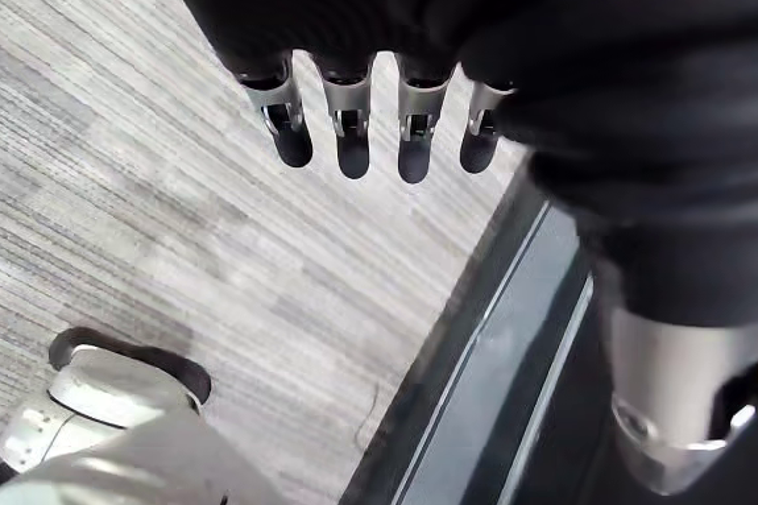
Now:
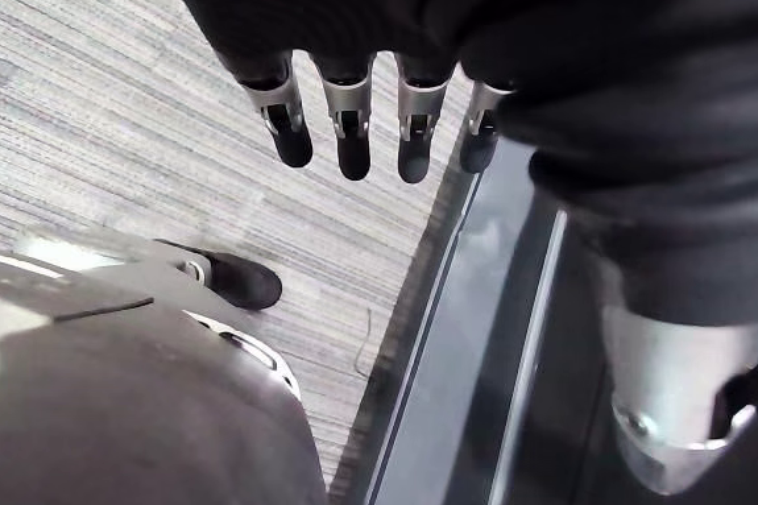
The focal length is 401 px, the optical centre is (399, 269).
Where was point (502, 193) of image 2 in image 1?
[522, 303]
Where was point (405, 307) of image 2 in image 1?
[410, 387]
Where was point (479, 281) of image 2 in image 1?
[488, 384]
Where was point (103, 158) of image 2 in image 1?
[162, 215]
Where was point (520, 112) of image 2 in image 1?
on the gripper
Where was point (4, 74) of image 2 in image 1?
[83, 122]
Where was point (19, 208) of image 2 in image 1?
[73, 253]
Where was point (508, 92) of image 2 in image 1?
on the gripper
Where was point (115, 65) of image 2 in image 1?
[190, 128]
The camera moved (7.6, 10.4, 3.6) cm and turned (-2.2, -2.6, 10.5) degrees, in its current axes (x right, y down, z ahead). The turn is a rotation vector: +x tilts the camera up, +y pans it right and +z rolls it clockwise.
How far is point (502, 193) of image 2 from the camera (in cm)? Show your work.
In image 1: (522, 303)
Lens distortion: small
Without the rotation = (522, 303) rotated by (2.2, 2.6, -10.5) degrees = (545, 263)
Shift in y = 263 − 193 = 70 px
Pixels from centre = 263 − 269 = -6 px
Depth = (focal length × move down − pixels from centre × move ahead) ÷ shift = (401 × 10.4 − (-6) × 3.6) ÷ 70 = (4170.4 − (-21.6)) ÷ 70 = 4192 ÷ 70 = 59.9 cm
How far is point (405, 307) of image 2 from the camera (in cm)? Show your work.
In image 1: (410, 387)
Lens distortion: small
Without the rotation = (410, 387) rotated by (2.2, 2.6, -10.5) degrees = (448, 365)
Shift in y = 365 − 307 = 58 px
Pixels from centre = 365 − 269 = 96 px
Depth = (focal length × move down − pixels from centre × move ahead) ÷ shift = (401 × 10.4 − 96 × 3.6) ÷ 58 = (4170.4 − 345.6) ÷ 58 = 3824.8 ÷ 58 = 65.9 cm
